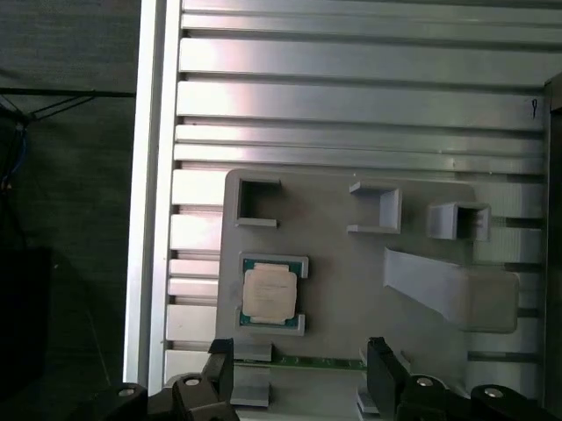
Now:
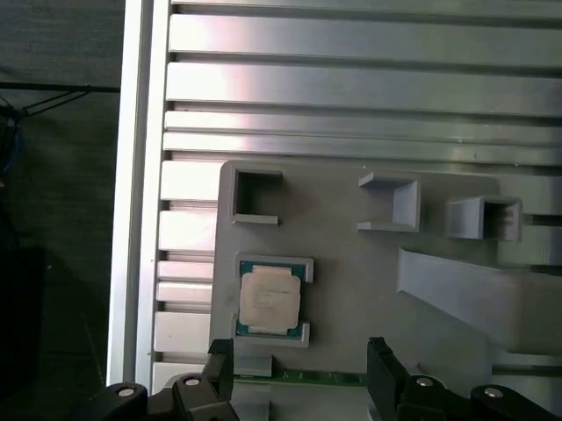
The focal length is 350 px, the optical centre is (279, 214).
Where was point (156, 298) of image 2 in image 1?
[168, 292]
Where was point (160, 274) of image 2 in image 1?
[171, 271]
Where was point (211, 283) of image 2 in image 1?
[217, 279]
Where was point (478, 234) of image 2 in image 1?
[452, 235]
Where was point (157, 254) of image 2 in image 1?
[169, 253]
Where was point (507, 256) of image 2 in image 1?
[482, 255]
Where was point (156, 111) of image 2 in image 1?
[168, 125]
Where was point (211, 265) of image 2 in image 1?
[217, 263]
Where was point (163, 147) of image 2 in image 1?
[174, 158]
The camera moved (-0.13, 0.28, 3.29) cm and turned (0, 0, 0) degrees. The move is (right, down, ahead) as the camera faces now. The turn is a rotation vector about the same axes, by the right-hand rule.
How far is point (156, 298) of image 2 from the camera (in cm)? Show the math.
In image 1: (168, 292)
Lens distortion: small
With the camera's turn undone = (168, 292) rotated by (0, 0, 0) degrees = (168, 292)
Disparity in x = 168 - 156 = 12 px
Pixels from centre = 168 - 279 = -111 px
Depth = (focal length * move right - pixels from centre * move ahead) / disparity = (350 * (-0.13) - (-111) * 3.29) / 12 = (-45.5 - (-365.19)) / 12 = 319.69 / 12 = 26.6 cm
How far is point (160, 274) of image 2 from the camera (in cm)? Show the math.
In image 1: (171, 271)
Lens distortion: small
With the camera's turn undone = (171, 271) rotated by (0, 0, 0) degrees = (171, 271)
Disparity in x = 171 - 160 = 11 px
Pixels from centre = 171 - 279 = -108 px
Depth = (focal length * move right - pixels from centre * move ahead) / disparity = (350 * (-0.13) - (-108) * 3.29) / 11 = (-45.5 - (-355.32)) / 11 = 309.82 / 11 = 28.2 cm
